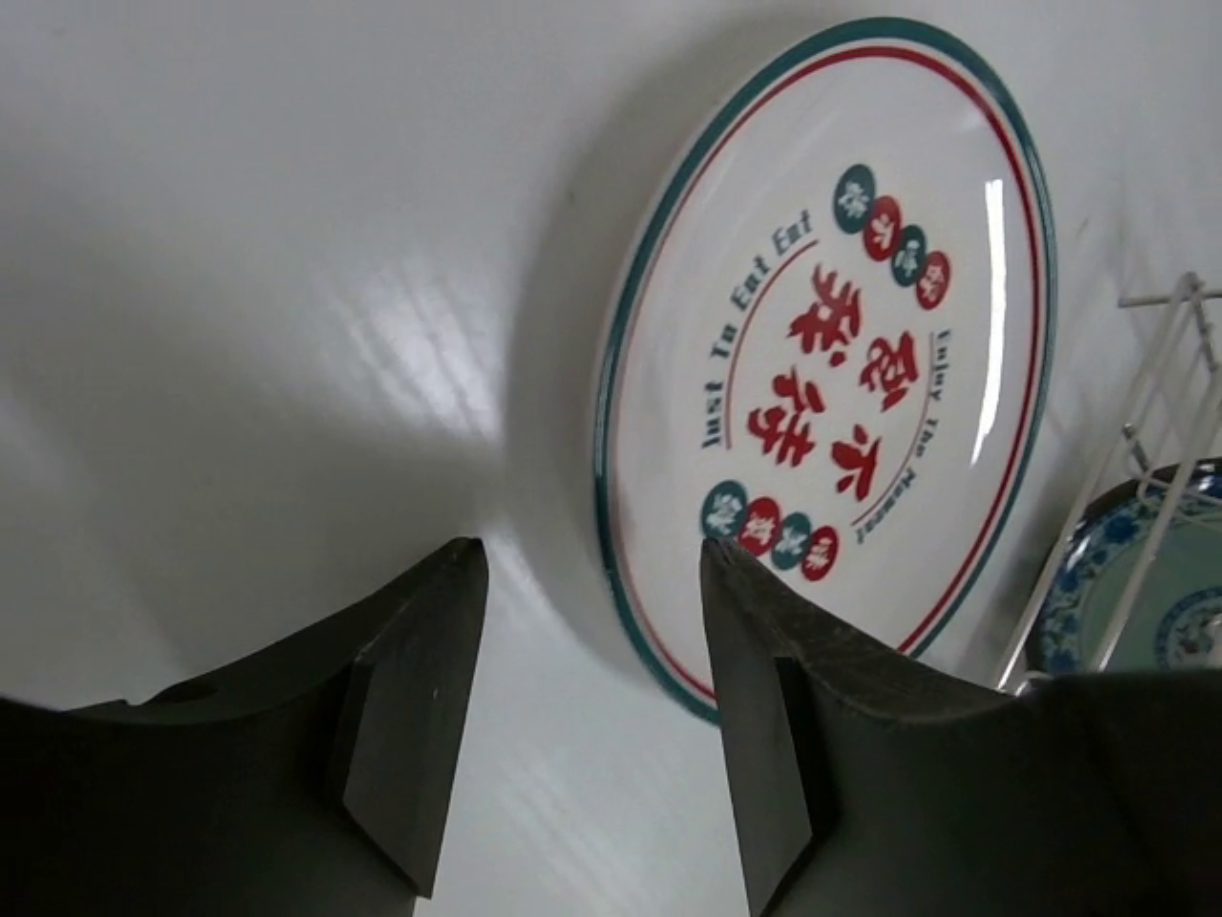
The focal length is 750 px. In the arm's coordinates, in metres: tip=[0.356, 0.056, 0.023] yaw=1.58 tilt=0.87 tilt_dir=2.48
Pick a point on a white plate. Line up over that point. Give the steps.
White plate: pixel (829, 339)
Spot straight below the gripper: (554, 533)
Offset right in the picture ≈ 0.081 m
Offset up in the picture ≈ 0.037 m
Picture right, in the arm's axes = (cos(yaw), sin(yaw)) = (cos(1.58), sin(1.58)) = (-0.009, 1.000)
Picture up, in the arm's axes = (-sin(yaw), cos(yaw)) = (-1.000, -0.009)
Move = offset right · picture right + offset up · picture up = 0.081 · (-0.009, 1.000) + 0.037 · (-1.000, -0.009) = (-0.038, 0.081) m
New position = tip + move = (0.356, 0.056) + (-0.038, 0.081) = (0.318, 0.137) m
Length of the move = √((-0.038)² + 0.081²) = 0.089 m
Lined up already (within 0.02 m)? 0.089 ≥ 0.02, so no
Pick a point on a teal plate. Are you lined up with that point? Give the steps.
Teal plate: pixel (1165, 639)
Spot straight below the gripper: (554, 533)
Offset right in the picture ≈ 0.236 m
Offset up in the picture ≈ -0.079 m
Picture right, in the arm's axes = (cos(yaw), sin(yaw)) = (cos(1.58), sin(1.58)) = (-0.009, 1.000)
Picture up, in the arm's axes = (-sin(yaw), cos(yaw)) = (-1.000, -0.009)
Move = offset right · picture right + offset up · picture up = 0.236 · (-0.009, 1.000) + (-0.079) · (-1.000, -0.009) = (0.077, 0.237) m
New position = tip + move = (0.356, 0.056) + (0.077, 0.237) = (0.433, 0.293) m
Length of the move = √(0.077² + 0.237²) = 0.249 m
Lined up (within 0.02 m)? 0.249 ≥ 0.02, so no
